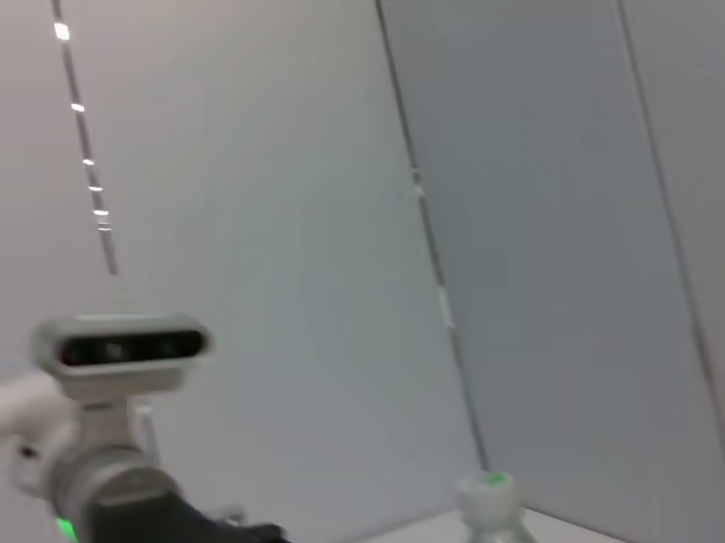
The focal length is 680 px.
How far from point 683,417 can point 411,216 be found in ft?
1.461

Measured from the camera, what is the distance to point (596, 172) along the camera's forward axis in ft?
2.017

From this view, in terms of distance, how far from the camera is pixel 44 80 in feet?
2.573

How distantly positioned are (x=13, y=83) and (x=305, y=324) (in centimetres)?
42.9

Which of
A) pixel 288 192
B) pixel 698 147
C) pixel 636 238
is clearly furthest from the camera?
pixel 288 192

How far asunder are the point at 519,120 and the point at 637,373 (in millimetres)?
273

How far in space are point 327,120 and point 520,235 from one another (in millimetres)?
314

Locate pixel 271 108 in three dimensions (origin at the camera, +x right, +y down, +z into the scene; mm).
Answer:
(-125, -210, 870)

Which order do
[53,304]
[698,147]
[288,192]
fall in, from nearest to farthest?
1. [698,147]
2. [53,304]
3. [288,192]

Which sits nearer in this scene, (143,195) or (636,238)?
(636,238)

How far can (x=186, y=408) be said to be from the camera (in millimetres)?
796

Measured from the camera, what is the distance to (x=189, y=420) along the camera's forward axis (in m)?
0.796

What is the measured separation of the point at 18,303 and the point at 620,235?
61.9cm

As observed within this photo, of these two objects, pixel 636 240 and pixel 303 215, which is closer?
pixel 636 240

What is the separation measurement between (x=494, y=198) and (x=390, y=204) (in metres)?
0.188

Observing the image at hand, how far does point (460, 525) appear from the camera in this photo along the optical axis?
81.5 cm

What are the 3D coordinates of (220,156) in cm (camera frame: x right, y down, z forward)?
(-18.3, -14.3, 84.1)

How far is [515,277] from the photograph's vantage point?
754 mm

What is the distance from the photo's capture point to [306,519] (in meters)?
0.828

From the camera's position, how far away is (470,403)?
898 mm

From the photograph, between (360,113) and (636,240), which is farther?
(360,113)

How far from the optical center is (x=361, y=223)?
895 millimetres

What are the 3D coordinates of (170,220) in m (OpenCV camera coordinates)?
(-0.236, -0.063, 0.813)
